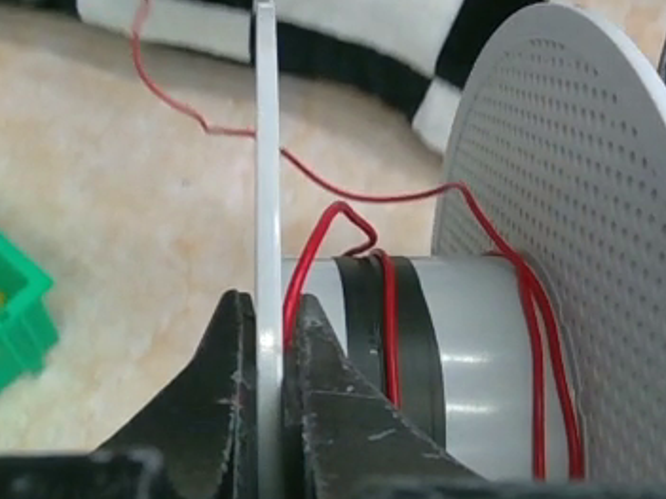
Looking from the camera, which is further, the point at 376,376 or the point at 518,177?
the point at 518,177

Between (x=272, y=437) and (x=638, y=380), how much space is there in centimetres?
7.6

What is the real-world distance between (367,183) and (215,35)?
0.164m

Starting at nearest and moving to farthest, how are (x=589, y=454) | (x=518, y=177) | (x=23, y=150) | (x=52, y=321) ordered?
(x=589, y=454)
(x=518, y=177)
(x=52, y=321)
(x=23, y=150)

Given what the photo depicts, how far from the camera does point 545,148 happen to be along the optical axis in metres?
0.171

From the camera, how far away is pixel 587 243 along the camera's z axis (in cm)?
15.5

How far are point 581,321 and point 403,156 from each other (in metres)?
0.503

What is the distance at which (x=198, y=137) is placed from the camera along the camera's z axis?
2.149 ft

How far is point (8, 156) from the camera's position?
2.088ft

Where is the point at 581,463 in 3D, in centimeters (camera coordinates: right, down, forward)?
(4.6, 4.0, 15.8)

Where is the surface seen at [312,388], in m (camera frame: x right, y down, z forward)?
(-0.003, 0.017, 0.100)

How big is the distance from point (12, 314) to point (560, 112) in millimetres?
392

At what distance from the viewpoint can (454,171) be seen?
227mm

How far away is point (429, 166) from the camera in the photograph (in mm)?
648

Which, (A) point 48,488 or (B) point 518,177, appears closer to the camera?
(A) point 48,488

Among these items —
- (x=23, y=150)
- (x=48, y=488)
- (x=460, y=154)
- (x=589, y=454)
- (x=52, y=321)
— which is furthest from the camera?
(x=23, y=150)

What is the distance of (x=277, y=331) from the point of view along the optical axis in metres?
0.113

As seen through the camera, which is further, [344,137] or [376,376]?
[344,137]

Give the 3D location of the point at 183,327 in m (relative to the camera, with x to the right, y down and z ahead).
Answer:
(-0.104, 0.053, 0.562)

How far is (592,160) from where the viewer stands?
0.499 feet

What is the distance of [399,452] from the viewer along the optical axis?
82 millimetres

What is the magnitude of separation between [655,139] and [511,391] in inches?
2.28
